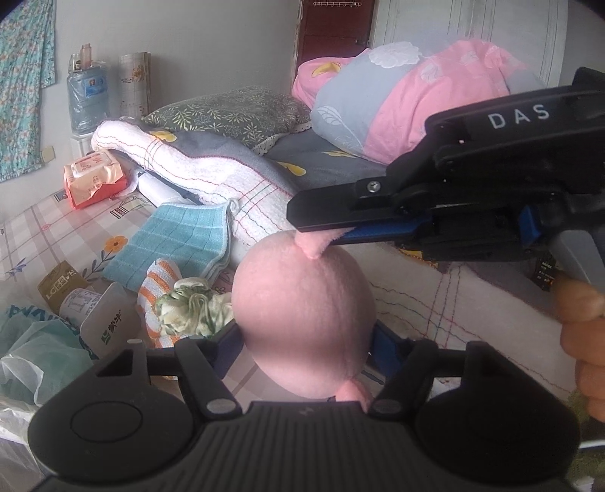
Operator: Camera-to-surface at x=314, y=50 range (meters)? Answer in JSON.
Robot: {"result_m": 2.20}
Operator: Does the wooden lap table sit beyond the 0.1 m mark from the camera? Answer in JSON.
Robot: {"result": null}
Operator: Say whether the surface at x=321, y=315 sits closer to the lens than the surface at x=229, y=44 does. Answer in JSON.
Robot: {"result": true}
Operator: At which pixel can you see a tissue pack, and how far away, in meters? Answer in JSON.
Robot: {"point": [95, 177], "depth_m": 0.36}
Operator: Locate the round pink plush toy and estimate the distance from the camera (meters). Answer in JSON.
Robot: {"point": [303, 314], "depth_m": 0.13}
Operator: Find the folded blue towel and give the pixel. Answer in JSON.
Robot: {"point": [178, 242]}
